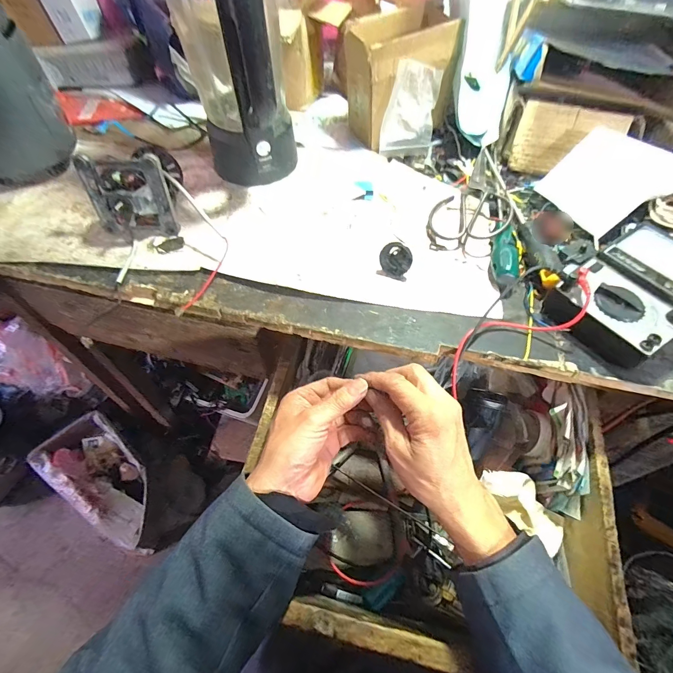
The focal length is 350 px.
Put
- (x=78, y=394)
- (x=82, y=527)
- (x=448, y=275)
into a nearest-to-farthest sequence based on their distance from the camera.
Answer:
1. (x=448, y=275)
2. (x=82, y=527)
3. (x=78, y=394)

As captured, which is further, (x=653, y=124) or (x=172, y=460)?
(x=172, y=460)

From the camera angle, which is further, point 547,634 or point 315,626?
point 315,626

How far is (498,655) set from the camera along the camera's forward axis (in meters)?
0.266

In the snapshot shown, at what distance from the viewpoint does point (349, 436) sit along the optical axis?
1.229 feet

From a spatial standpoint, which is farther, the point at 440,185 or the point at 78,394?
the point at 78,394

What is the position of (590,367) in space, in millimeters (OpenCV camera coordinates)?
(259, 32, 357)

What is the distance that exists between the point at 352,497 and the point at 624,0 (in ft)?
2.118

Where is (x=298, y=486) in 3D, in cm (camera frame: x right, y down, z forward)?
(-3.5, 13.7, 31.9)

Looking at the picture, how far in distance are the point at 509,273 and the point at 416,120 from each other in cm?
30.8

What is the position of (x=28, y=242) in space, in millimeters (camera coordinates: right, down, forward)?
(-414, -126, 471)

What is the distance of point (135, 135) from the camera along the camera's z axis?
24.30 inches

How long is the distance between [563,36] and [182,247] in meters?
0.624

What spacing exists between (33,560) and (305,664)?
3.004 feet

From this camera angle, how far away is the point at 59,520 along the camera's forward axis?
966mm

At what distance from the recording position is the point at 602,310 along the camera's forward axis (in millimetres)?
357

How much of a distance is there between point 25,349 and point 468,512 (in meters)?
1.221

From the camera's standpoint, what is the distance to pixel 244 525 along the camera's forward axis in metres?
0.292

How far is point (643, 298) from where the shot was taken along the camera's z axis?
35.9cm

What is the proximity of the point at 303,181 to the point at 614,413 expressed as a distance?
0.538 metres

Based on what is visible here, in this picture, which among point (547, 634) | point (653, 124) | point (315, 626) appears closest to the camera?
point (547, 634)

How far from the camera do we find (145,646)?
269 millimetres

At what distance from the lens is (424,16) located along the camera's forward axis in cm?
53.2
